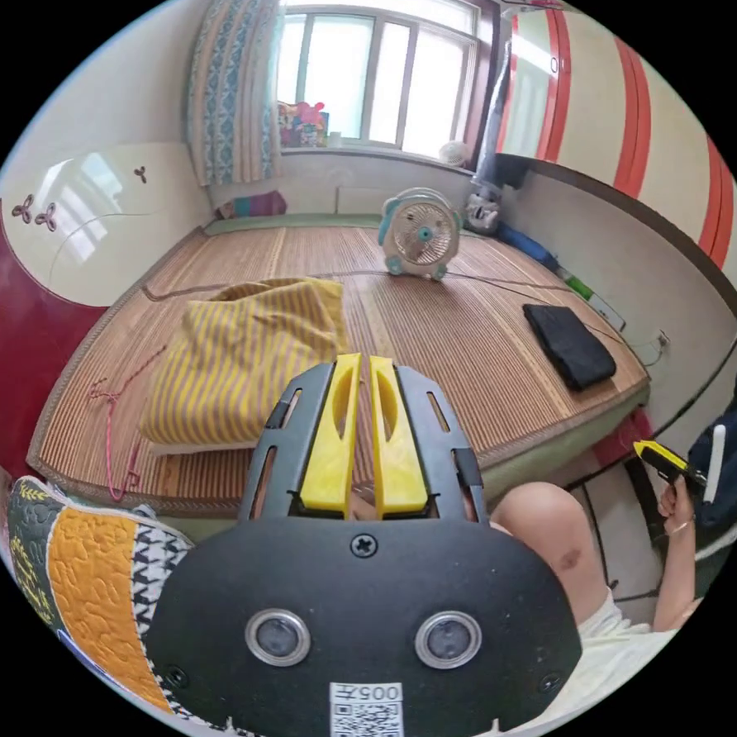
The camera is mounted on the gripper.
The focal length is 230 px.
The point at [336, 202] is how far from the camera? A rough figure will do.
The estimated depth of the point at [336, 202] from the camera is 134 centimetres.

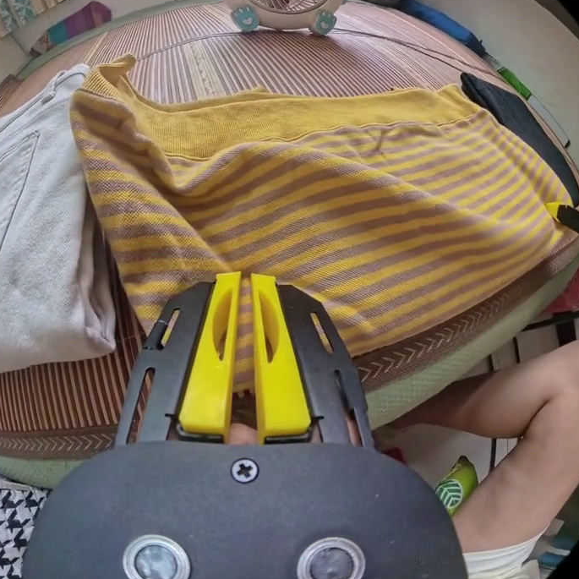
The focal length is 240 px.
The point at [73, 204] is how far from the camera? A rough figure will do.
The estimated depth of the point at [73, 204] from the camera is 10 centimetres.

